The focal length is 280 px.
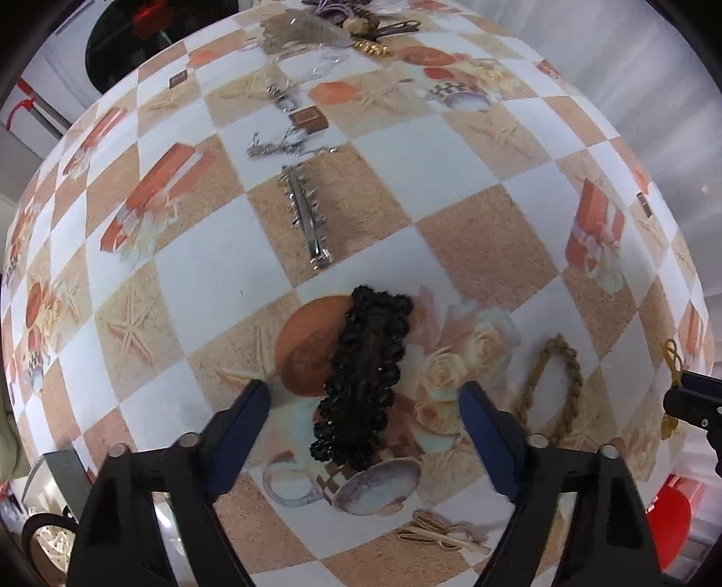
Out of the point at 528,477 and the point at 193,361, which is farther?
the point at 193,361

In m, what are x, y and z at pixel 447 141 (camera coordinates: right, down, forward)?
(0.052, -0.103, 0.144)

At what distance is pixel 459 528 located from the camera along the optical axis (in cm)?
10.7

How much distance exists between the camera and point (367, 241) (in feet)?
0.427

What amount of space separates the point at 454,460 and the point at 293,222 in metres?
0.140

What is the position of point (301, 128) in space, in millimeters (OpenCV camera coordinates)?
(-38, -110, 141)

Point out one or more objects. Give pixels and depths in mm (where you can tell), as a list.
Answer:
- tan braided bracelet (576,375)
- checked tablecloth (203,280): 124 mm
- cord (672,356)
- black beaded hair clip (361,375): 114 mm
- silver spiked clip (307,211): 131 mm
- silver chain (280,147)

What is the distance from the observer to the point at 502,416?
0.263 feet

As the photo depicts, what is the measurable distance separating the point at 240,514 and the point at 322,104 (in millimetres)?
247

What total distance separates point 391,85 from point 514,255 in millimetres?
145

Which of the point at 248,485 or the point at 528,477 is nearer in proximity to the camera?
the point at 528,477

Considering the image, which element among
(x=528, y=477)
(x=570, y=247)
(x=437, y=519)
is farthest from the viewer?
(x=570, y=247)

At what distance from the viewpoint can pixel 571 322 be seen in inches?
5.03

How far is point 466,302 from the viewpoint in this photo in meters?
0.127

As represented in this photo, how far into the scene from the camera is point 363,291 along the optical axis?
0.123 metres

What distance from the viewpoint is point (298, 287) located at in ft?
0.411

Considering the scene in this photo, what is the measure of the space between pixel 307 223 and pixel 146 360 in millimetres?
115

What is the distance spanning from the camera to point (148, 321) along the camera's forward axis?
11.9 centimetres
